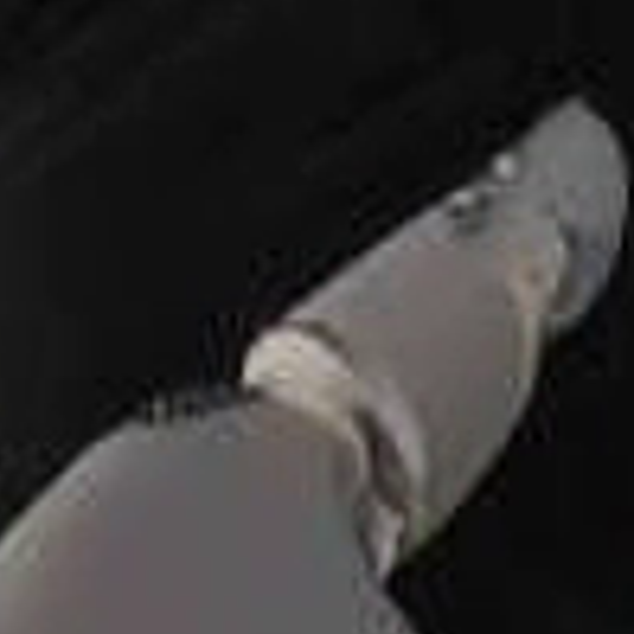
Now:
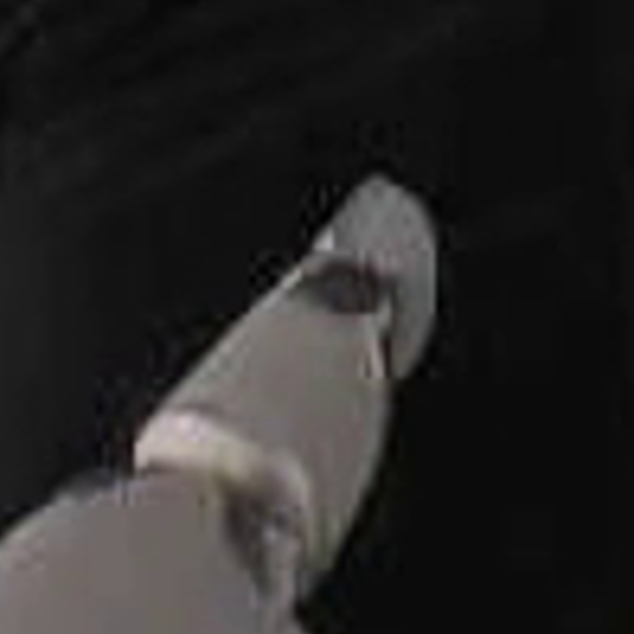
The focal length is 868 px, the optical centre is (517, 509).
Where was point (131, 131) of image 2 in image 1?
[64, 86]
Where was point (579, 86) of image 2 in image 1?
out of view
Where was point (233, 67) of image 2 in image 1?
[160, 1]
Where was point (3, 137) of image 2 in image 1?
out of view
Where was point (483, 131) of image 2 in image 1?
[415, 14]
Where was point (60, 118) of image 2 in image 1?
out of view
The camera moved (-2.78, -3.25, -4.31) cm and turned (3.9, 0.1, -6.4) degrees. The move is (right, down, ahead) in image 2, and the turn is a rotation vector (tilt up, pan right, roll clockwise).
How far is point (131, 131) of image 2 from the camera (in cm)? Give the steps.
Match in image 1: (64, 86)
Lens distortion: too large to triangulate
Depth by eye ≈ 120.5 cm
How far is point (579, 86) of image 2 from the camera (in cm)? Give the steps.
Match in image 1: out of view, so can't triangulate
Depth by eye ≈ 89.0 cm
